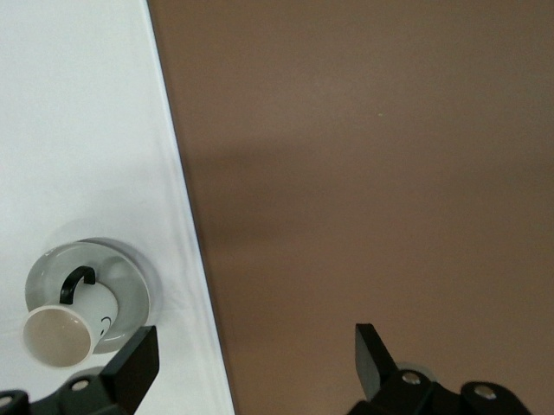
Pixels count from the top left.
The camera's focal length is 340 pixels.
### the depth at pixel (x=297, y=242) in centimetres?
~50.4 centimetres

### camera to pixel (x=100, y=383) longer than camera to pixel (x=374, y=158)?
no

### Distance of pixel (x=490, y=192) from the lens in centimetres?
~48.7 centimetres

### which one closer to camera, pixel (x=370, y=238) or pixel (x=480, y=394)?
pixel (x=480, y=394)

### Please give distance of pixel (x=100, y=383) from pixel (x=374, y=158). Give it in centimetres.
~43.6 centimetres

